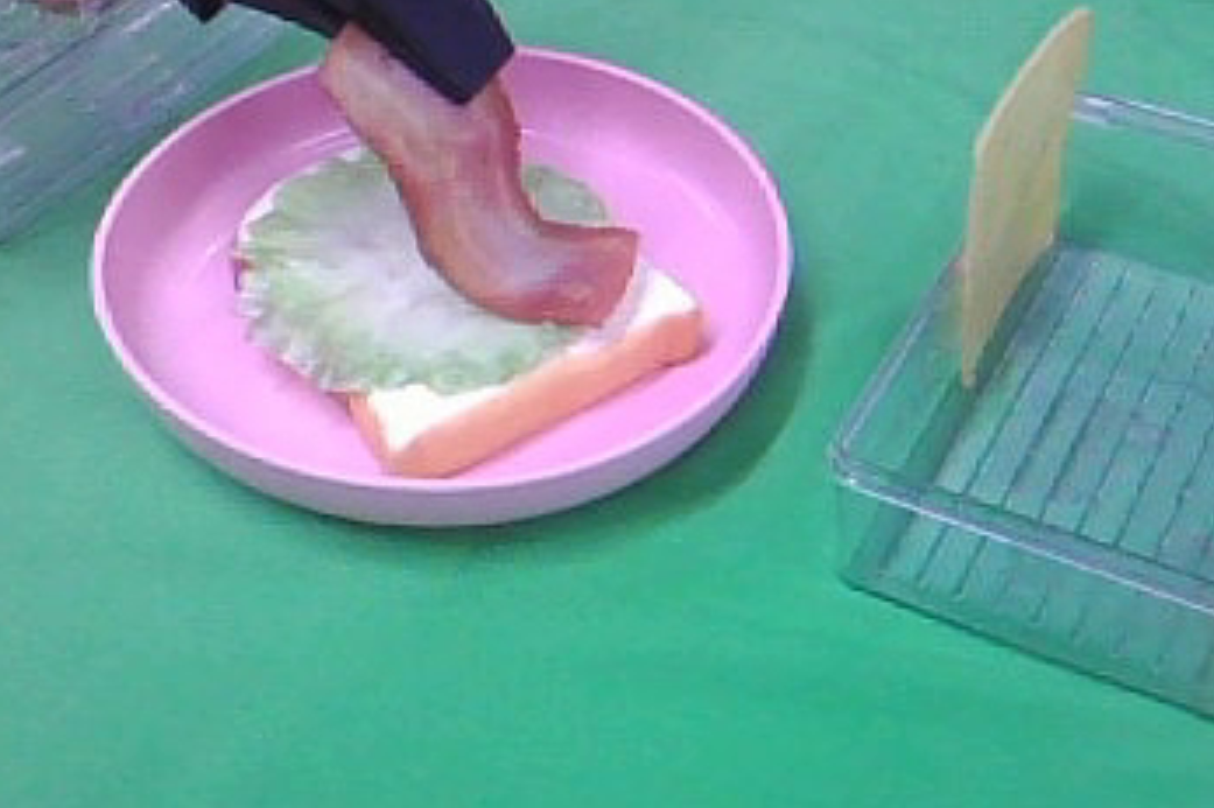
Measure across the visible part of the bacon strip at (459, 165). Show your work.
Actual size: about 10.5 cm
Opposite edges: (341, 32), (596, 320)
Size in pixels = sqrt((596 - 341)^2 + (320 - 32)^2) = 385 px
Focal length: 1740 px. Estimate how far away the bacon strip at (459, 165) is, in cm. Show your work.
Distance from the camera = focal length * actual size / size in pixels = 1740 * 10.5 / 385 = 47.5 cm
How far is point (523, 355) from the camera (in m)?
0.49
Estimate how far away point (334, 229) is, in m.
0.52
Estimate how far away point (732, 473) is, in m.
0.50
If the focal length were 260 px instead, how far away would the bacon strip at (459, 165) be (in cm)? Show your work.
Distance from the camera = focal length * actual size / size in pixels = 260 * 10.5 / 385 = 7.1 cm
